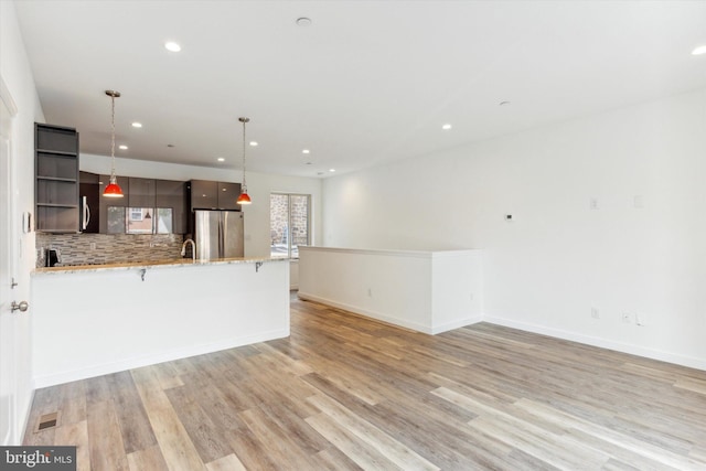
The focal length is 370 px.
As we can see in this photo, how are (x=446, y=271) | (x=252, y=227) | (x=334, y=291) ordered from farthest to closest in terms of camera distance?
1. (x=252, y=227)
2. (x=334, y=291)
3. (x=446, y=271)

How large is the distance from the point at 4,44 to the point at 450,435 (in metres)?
3.40

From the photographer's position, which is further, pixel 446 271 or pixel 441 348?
pixel 446 271

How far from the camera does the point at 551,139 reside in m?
4.58

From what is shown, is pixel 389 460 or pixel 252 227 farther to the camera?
pixel 252 227

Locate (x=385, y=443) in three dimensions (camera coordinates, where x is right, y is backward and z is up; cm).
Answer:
(20, -230, -130)

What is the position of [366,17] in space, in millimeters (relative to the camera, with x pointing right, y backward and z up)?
(87, -2330, 1378)

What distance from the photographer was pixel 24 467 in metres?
1.82

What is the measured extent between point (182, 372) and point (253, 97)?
274 cm

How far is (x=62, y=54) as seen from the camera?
2783 mm

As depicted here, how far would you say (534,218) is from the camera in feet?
15.6

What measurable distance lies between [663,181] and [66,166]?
19.0 feet

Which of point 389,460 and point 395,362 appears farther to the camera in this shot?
point 395,362

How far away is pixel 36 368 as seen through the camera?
3.13 meters

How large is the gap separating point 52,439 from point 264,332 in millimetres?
2235

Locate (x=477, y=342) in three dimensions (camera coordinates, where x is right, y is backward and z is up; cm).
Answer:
(147, -438, -127)

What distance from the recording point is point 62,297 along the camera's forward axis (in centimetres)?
325

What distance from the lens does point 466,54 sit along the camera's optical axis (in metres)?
2.81

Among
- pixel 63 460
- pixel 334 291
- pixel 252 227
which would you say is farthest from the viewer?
pixel 252 227

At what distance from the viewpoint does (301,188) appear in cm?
867

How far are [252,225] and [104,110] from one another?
4047 mm

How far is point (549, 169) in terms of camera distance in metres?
4.60

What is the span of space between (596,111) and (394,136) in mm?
2375
